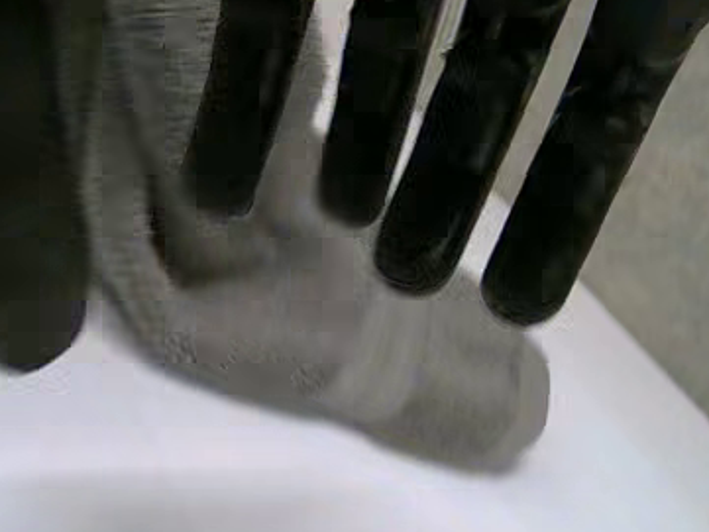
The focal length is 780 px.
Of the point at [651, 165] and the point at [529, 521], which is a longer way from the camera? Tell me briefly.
My answer is the point at [651, 165].
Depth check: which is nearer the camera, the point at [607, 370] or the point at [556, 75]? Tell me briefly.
Should be the point at [607, 370].
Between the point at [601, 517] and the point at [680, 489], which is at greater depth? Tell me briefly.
Looks like the point at [680, 489].
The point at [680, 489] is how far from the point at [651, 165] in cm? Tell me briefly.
About 32.3cm apart.
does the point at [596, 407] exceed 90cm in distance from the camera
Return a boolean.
false
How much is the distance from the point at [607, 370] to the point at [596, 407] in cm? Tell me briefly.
I'd say 7.5cm.
